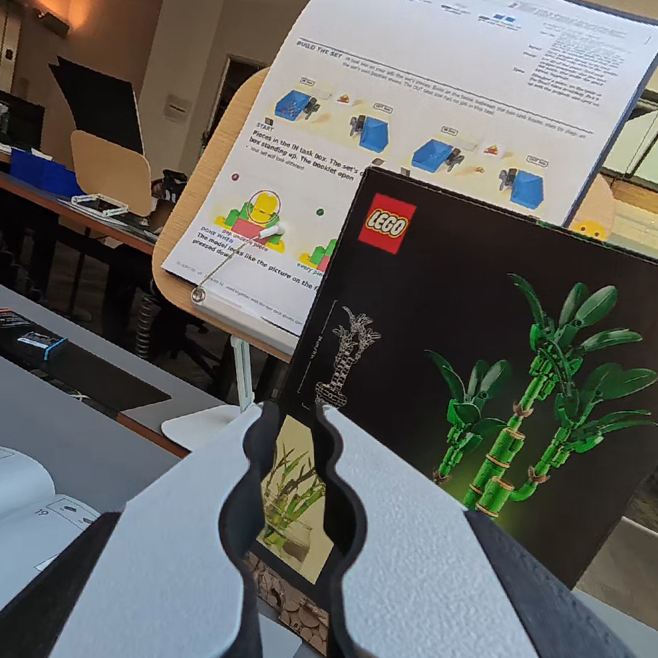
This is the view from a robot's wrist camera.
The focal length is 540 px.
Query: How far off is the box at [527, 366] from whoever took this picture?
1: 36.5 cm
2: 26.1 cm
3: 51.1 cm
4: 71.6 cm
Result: 2: 26.1 cm
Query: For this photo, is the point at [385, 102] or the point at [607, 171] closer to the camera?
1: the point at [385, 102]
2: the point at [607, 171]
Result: 1: the point at [385, 102]
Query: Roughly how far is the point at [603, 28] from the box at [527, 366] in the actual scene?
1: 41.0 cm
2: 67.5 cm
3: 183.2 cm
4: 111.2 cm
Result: 1: 41.0 cm
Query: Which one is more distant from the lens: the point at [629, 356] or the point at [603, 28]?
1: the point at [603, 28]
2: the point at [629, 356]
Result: 1: the point at [603, 28]
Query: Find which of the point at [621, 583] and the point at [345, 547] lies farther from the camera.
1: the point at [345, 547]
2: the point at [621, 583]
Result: 2: the point at [621, 583]
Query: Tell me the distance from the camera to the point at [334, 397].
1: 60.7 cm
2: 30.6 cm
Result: 2: 30.6 cm
